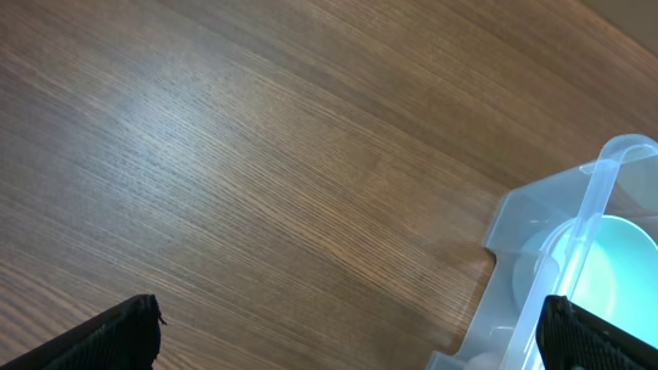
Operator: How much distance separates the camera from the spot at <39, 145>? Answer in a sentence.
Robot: Measured from the camera, the spot at <39, 145> is 31.4 cm away.
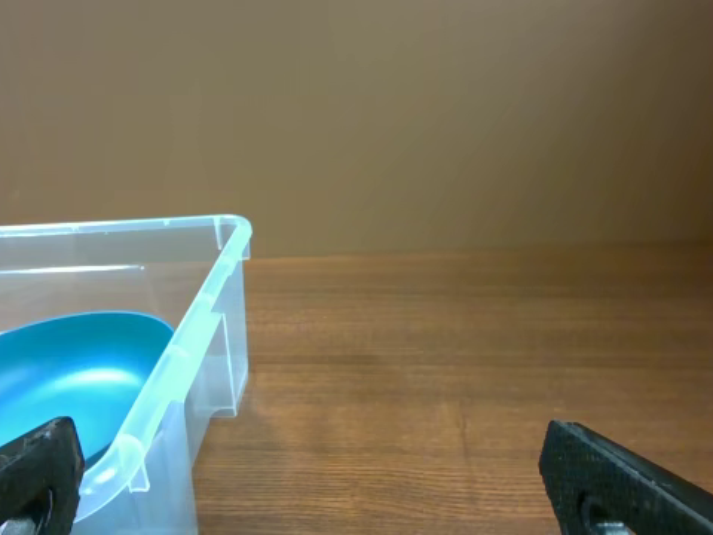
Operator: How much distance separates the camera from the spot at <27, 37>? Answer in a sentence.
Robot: Measured from the camera, the spot at <27, 37> is 50.8 cm away.
